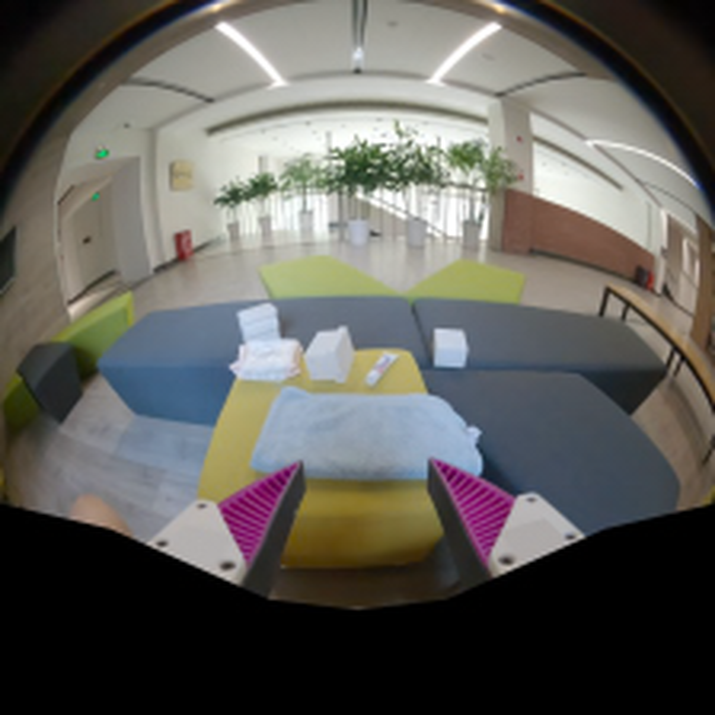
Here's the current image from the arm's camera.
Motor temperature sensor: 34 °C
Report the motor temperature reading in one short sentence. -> The motor temperature is 34 °C.
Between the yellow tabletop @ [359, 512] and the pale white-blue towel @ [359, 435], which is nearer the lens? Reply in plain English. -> In the depth comparison of the pale white-blue towel @ [359, 435] and the yellow tabletop @ [359, 512], the closer one is the yellow tabletop.
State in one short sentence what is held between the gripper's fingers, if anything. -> The gripper's fingers are open and hold nothing between them.
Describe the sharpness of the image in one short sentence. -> The image is low in resolution and somewhat soft, with little fine detail.
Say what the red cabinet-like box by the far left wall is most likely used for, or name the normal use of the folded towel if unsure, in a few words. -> The towel is for drying or wiping.
